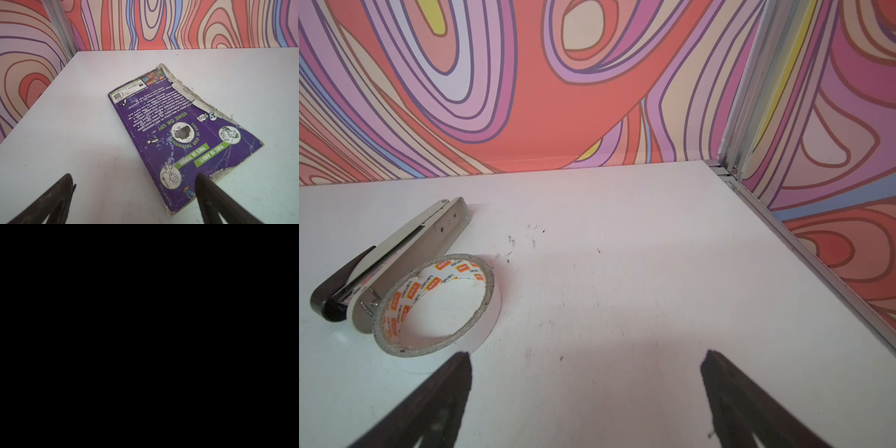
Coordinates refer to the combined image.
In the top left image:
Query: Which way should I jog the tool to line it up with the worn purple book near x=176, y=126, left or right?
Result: Right.
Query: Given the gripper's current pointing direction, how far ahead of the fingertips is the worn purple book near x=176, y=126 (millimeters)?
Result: 86 millimeters.
